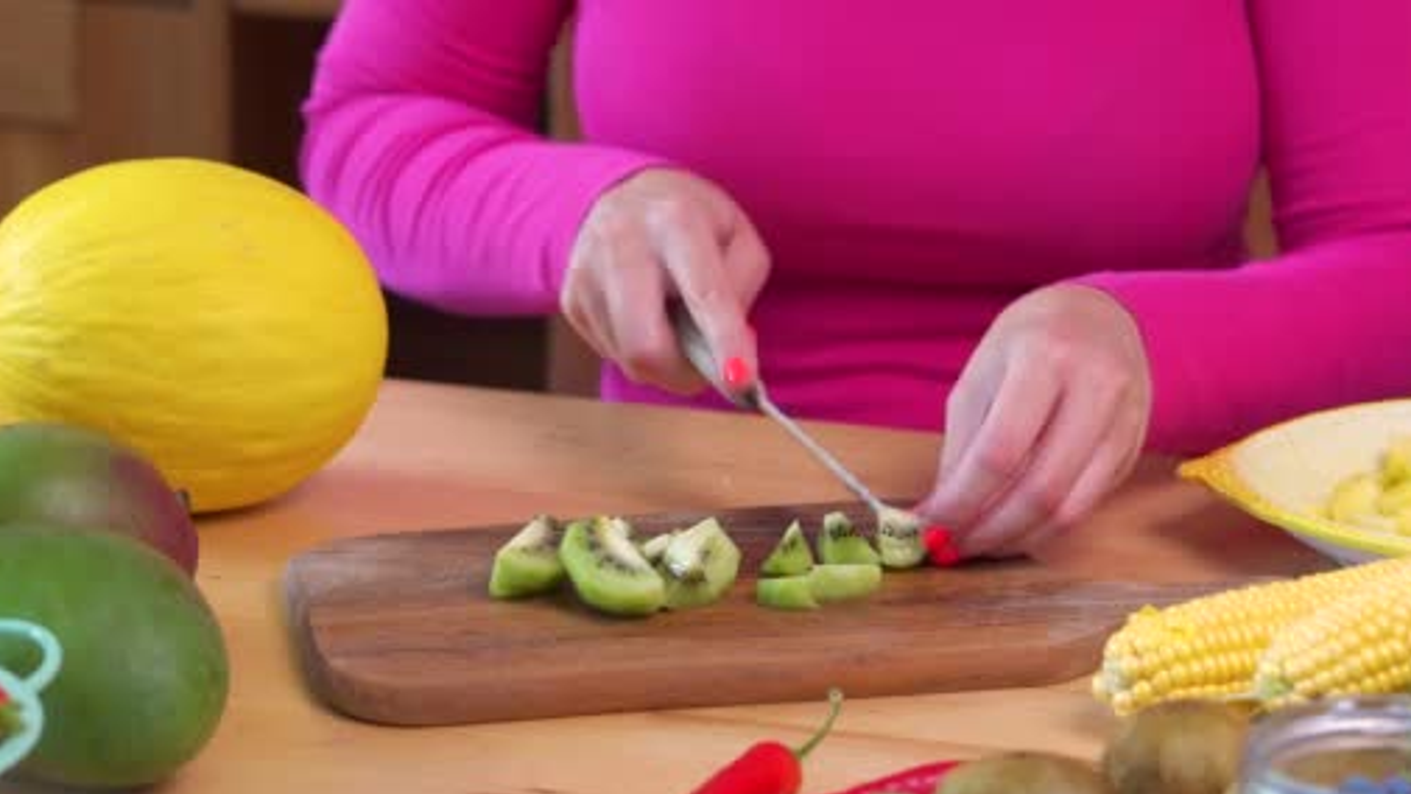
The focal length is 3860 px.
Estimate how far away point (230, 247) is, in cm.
175.3
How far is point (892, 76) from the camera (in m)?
2.12
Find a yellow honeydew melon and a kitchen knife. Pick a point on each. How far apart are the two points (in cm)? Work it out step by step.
Yellow honeydew melon: at (183, 322), depth ≈ 173.7 cm
Kitchen knife: at (761, 403), depth ≈ 178.1 cm
Gap in the image plane ≈ 26.4 cm
Depth gap = 178.1 - 173.7 = 4.4 cm
Total distance = √(gap in the image plane² + depth gap²) = √(26.4² + 4.4²) = 26.8 cm
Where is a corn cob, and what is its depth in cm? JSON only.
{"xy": [1214, 638], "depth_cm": 149.7}
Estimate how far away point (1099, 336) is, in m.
1.80
